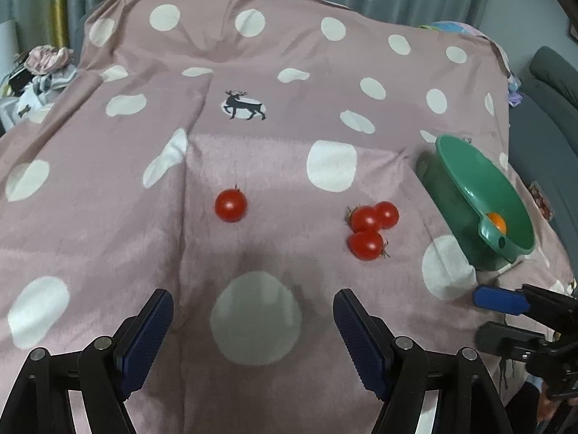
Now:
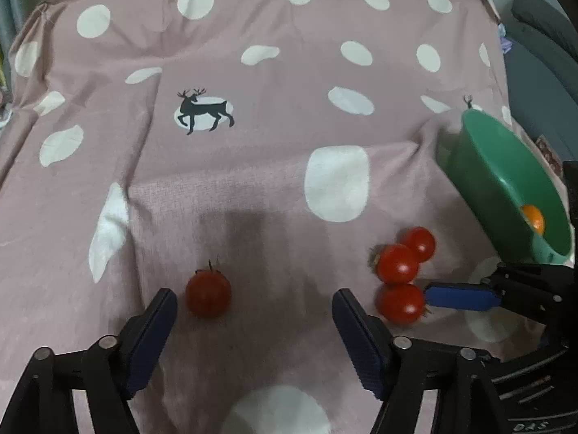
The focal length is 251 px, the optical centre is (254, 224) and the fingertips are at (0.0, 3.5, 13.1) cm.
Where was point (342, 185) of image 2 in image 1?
[334, 167]
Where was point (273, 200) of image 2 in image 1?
[284, 163]
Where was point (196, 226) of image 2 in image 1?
[230, 167]
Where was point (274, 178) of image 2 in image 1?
[287, 150]
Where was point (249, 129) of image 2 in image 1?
[275, 124]
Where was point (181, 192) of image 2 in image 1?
[224, 144]
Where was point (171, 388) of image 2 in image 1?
[189, 256]
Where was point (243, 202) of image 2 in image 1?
[264, 160]
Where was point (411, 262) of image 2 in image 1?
[376, 219]
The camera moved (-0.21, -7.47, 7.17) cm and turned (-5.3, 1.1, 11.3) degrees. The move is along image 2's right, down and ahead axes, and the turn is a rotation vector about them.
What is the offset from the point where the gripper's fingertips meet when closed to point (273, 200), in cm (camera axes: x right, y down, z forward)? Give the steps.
Match in image 1: (284, 163)
Lens distortion: small
Without the rotation = (284, 163) rotated by (5.3, -1.1, -11.3) degrees = (265, 134)
Disparity in y = 134 - 200 = -66 px
Pixels from centre = 134 - 224 = -90 px
Depth = (focal length × move down - pixels from centre × move ahead) / disparity = (251 × (-7.47) - (-90) × 7.17) / (-66) = (-1874.97 - (-645.3)) / (-66) = -1229.67 / (-66) = 18.6 cm
Right of the camera = (x - centre x) × depth / focal length = (273 - 254) × 18.6 / 251 = 1.4 cm
Down from the camera = (y - centre y) × depth / focal length = (200 - 224) × 18.6 / 251 = -1.8 cm
Offset = (right, down, depth) - fingertips = (1.4, -1.8, 18.6) - (0.0, 3.5, 13.1) = (1.4, -5.3, 5.5) cm
Is that point where the fingertips would close? no
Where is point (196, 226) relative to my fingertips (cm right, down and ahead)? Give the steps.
Match in image 1: (230, 167)
Lens distortion: small
Without the rotation = (230, 167) rotated by (5.3, -1.1, -11.3) degrees = (211, 148)
Disparity in y = 148 - 226 = -78 px
Pixels from centre = 148 - 224 = -76 px
Depth = (focal length × move down - pixels from centre × move ahead) / disparity = (251 × (-7.47) - (-76) × 7.17) / (-78) = (-1874.97 - (-544.92)) / (-78) = -1330.05 / (-78) = 17.1 cm
Right of the camera = (x - centre x) × depth / focal length = (196 - 254) × 17.1 / 251 = -4.0 cm
Down from the camera = (y - centre y) × depth / focal length = (226 - 224) × 17.1 / 251 = 0.1 cm
Offset = (right, down, depth) - fingertips = (-4.0, 0.1, 17.1) - (0.0, 3.5, 13.1) = (-4.0, -3.4, 4.0) cm
Is that point where the fingertips would close? no
